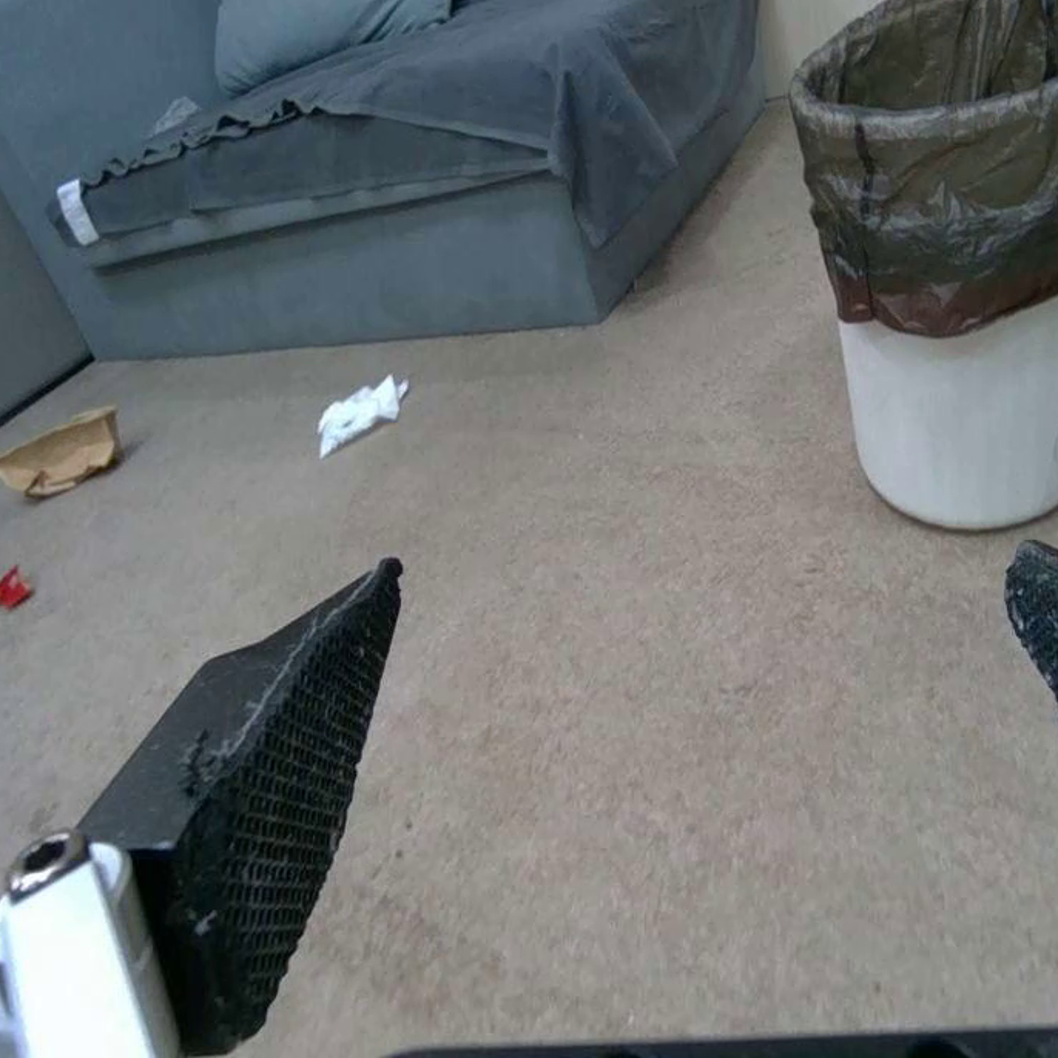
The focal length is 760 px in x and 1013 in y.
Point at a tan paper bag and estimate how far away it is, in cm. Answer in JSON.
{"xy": [56, 449], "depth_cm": 123.2}
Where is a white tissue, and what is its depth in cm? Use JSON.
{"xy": [361, 412], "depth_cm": 107.7}
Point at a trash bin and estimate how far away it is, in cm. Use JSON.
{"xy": [986, 241], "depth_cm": 46.2}
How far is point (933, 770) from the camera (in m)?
0.471
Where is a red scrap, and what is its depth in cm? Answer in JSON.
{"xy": [10, 585], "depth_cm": 101.4}
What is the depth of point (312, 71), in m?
1.393
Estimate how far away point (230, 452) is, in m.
1.136
